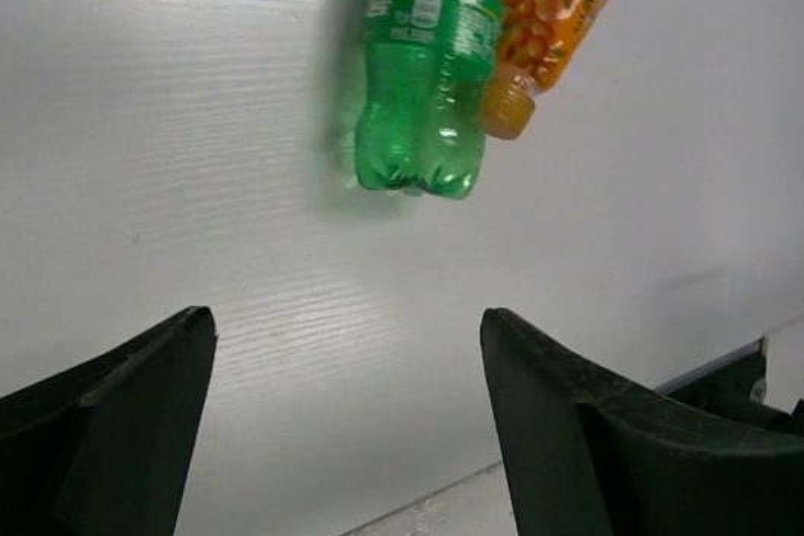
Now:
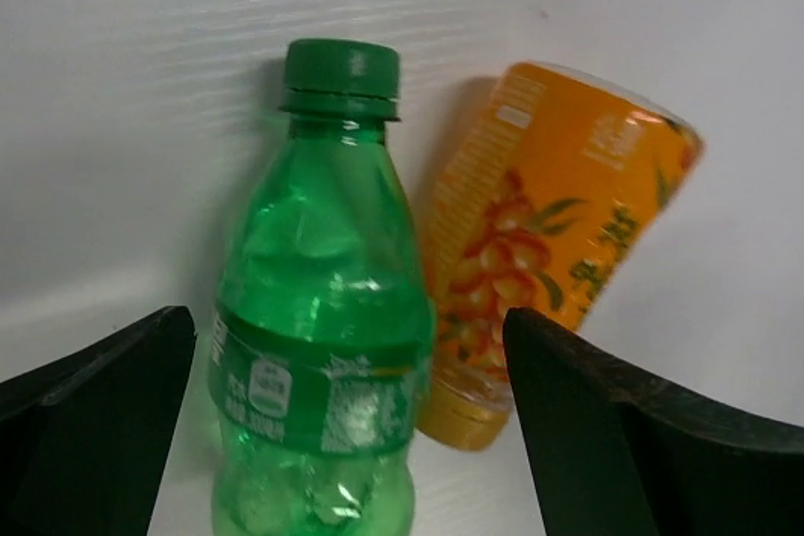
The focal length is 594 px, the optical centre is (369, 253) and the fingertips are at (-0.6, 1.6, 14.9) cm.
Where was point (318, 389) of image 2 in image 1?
[455, 10]
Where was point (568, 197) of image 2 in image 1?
out of view
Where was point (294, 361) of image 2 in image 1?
out of view
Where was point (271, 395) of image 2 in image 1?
[427, 15]
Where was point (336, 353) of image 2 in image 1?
out of view
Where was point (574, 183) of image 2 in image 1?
out of view
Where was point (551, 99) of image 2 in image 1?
out of view
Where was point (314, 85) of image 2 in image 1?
out of view
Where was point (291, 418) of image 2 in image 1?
[439, 28]
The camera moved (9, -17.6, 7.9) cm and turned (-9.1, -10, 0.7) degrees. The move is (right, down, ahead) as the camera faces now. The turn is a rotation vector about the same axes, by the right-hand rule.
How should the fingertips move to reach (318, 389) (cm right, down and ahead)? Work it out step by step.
In image 1: (455, 10)
Lens distortion: small
Without the rotation = (455, 10) rotated by (9.1, 10, -0.7) degrees = (573, -125)
Disparity in y = -125 - 389 = -514 px
Pixels from centre = -125 - 253 = -378 px
Depth = (focal length * move down - pixels from centre * move ahead) / disparity = (594 * (-17.6) - (-378) * 7.9) / (-514) = (-10454.4 - (-2986.2)) / (-514) = -7468.2 / (-514) = 14.5 cm
Right of the camera = (x - centre x) * depth / focal length = (318 - 369) * 14.5 / 594 = -1.2 cm
Down from the camera = (y - centre y) * depth / focal length = (389 - 253) * 14.5 / 594 = 3.3 cm
From the fingertips = (right, down, depth) - fingertips = (-1.2, 3.3, 14.5) - (-0.6, 1.6, 14.9) = (-0.6, 1.7, -0.4) cm
Between the fingers? yes
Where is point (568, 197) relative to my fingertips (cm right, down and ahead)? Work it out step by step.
In image 1: out of view, so can't triangulate
Estimated depth ≈ 15.8 cm
Right of the camera = (x - centre x) * depth / focal length = (568 - 369) * 15.8 / 594 = 5.3 cm
Down from the camera = (y - centre y) * depth / focal length = (197 - 253) * 15.8 / 594 = -1.5 cm
From the fingertips = (right, down, depth) - fingertips = (5.3, -1.5, 15.8) - (-0.6, 1.6, 14.9) = (5.9, -3.1, 0.9) cm
Between the fingers? no
